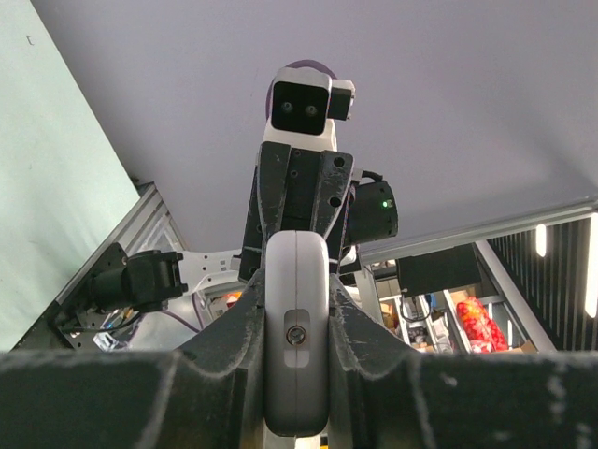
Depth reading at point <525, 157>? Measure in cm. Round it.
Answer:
81 centimeters.
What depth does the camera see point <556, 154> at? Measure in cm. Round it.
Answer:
81 centimeters.
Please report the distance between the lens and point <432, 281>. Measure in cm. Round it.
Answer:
104 centimeters.
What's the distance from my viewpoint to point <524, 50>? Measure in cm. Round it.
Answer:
71 centimeters.
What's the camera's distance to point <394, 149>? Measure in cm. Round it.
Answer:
82 centimeters.
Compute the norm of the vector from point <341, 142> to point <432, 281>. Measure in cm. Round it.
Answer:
46 centimeters.
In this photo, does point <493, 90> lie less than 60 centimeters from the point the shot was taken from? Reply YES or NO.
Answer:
NO.
